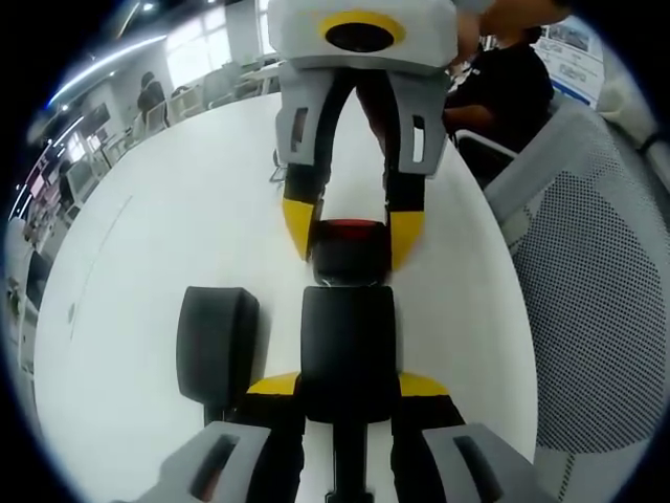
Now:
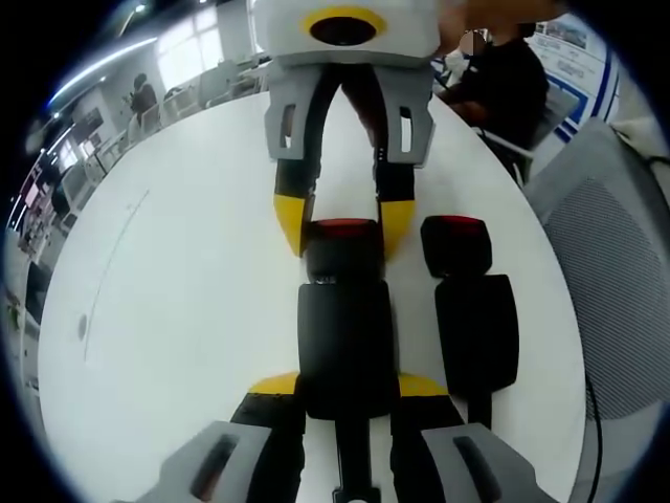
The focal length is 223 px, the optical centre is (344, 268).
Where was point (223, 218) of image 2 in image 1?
[174, 220]
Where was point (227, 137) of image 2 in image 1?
[202, 144]
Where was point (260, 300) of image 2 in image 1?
[179, 290]
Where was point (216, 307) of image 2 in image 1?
[153, 293]
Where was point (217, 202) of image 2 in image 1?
[174, 206]
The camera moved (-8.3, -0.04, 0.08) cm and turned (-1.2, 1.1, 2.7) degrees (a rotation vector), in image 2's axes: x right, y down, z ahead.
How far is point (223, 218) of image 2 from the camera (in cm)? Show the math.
Match in image 1: (174, 220)
Lens distortion: too large to triangulate
Estimated depth ≈ 19.1 cm
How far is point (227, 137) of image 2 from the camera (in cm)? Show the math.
Match in image 1: (202, 144)
Lens distortion: too large to triangulate
Estimated depth ≈ 29.7 cm
